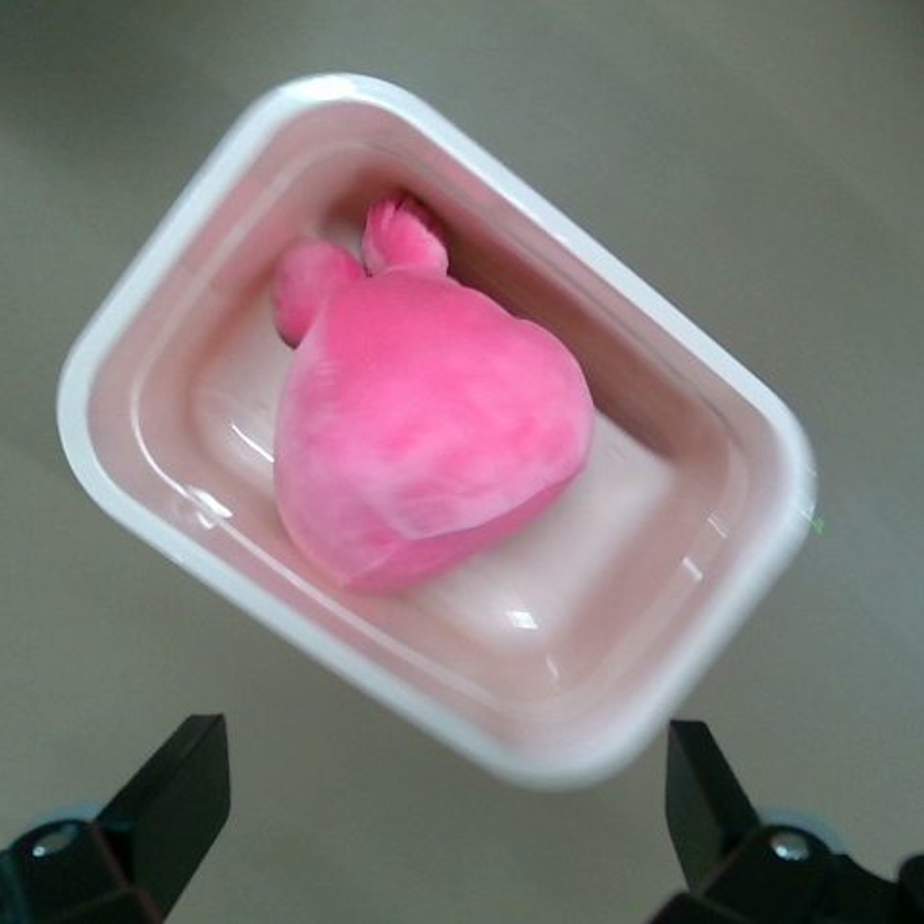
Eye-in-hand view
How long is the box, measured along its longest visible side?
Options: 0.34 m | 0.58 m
0.34 m
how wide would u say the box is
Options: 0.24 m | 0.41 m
0.24 m
